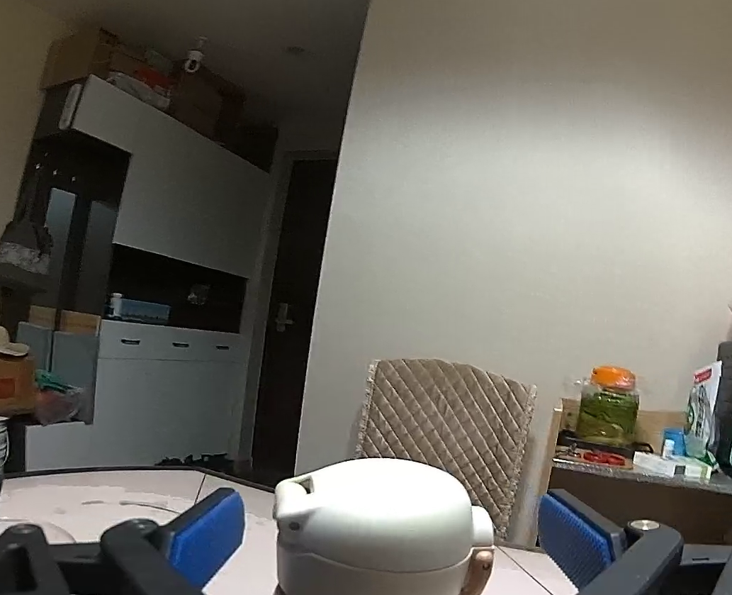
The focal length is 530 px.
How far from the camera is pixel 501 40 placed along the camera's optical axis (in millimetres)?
1515

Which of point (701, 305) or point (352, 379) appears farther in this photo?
point (352, 379)

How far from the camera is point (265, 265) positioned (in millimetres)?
3422

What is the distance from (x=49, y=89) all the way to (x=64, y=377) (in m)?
1.419

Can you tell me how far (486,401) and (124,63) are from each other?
2184 mm

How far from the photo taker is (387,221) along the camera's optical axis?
1575 millimetres

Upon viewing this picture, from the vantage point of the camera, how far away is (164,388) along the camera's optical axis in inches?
105.68

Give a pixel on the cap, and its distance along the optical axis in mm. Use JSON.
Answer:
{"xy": [380, 518], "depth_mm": 112}

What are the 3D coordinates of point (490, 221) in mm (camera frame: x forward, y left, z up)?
(1457, -348, 219)

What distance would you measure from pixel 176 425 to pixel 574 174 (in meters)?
2.389

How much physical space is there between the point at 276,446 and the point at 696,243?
2.744m

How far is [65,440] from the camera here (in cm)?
203.1

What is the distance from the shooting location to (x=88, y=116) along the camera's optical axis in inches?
79.97

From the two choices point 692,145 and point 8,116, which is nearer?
point 692,145

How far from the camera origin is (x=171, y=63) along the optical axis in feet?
8.295

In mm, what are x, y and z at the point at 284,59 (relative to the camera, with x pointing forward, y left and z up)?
(2577, 434, 1265)

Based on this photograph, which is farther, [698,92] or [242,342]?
[242,342]

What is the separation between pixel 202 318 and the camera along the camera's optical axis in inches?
125.07
